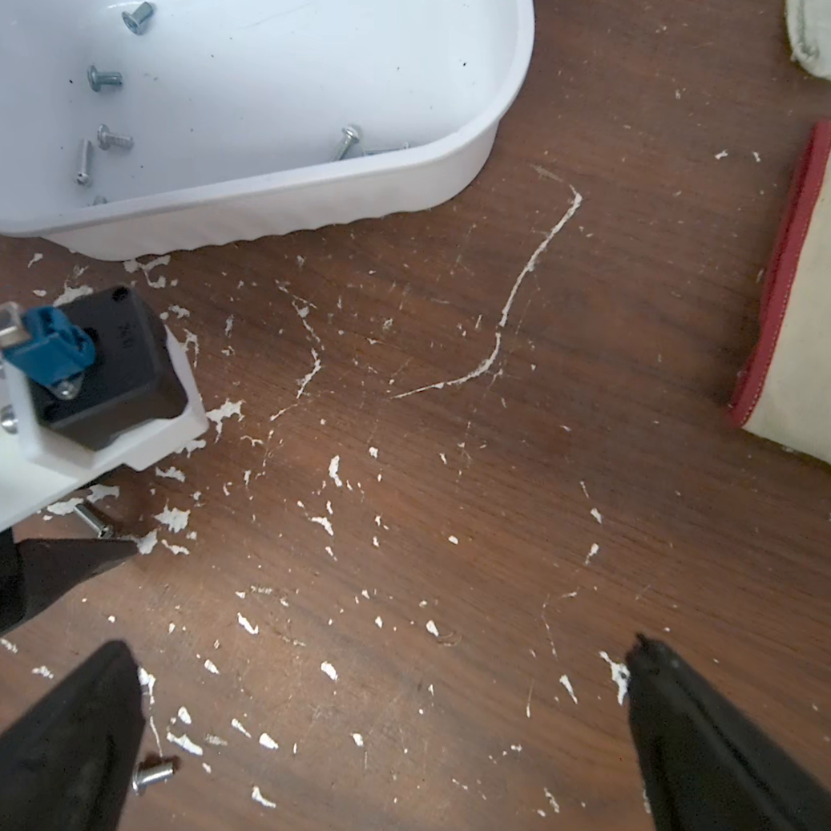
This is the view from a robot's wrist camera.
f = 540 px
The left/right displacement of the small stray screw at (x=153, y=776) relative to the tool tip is 97 millimetres to the left.
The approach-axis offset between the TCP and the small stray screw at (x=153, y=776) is 70 millimetres.
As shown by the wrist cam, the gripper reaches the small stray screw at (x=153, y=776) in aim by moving down.
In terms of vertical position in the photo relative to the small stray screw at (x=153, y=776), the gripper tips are further up.
